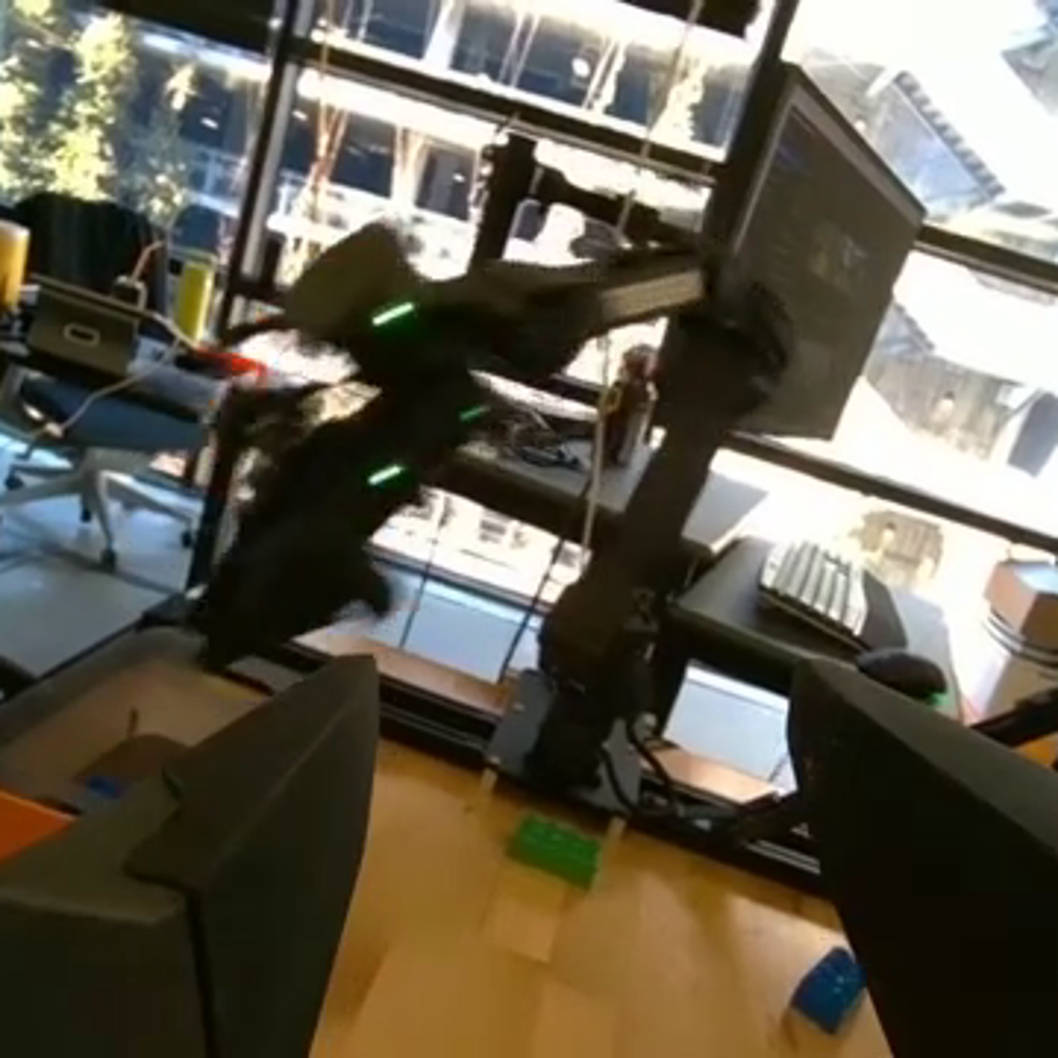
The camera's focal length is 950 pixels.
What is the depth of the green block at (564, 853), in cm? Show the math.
True size ≈ 6.6 cm
Edges: (514, 832), (598, 867)
Size in pixels = √((598 − 514)² + (867 − 832)²) = 91 px
Distance = focal length × true size / size in pixels = 950 × 6.6 / 91 = 68.9 cm
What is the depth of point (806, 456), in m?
3.585
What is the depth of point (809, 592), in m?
1.275
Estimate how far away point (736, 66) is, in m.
3.269
